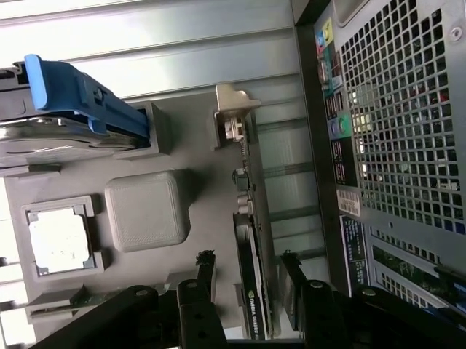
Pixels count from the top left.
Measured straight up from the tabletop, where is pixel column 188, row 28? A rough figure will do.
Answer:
0.00 m
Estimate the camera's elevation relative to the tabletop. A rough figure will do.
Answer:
0.25 m
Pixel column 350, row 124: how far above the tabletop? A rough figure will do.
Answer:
0.05 m
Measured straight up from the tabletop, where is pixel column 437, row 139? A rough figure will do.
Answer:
0.13 m
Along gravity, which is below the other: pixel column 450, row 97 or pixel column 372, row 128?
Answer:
pixel column 372, row 128
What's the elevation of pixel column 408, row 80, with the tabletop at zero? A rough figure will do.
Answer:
0.12 m
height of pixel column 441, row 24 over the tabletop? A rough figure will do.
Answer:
0.14 m
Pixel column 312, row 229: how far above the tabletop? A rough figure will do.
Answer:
0.00 m
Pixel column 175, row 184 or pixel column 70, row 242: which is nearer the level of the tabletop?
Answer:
pixel column 70, row 242
